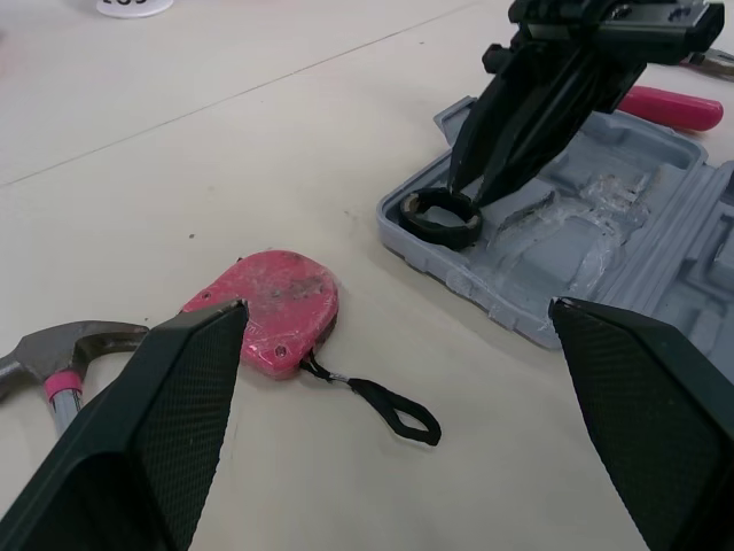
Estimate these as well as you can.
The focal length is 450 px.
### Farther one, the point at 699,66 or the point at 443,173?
the point at 699,66

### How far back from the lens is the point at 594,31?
6.8 inches

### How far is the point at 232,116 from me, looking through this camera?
13.0 inches

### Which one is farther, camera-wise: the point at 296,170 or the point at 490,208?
the point at 296,170

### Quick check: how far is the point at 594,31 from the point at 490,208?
3.7 inches

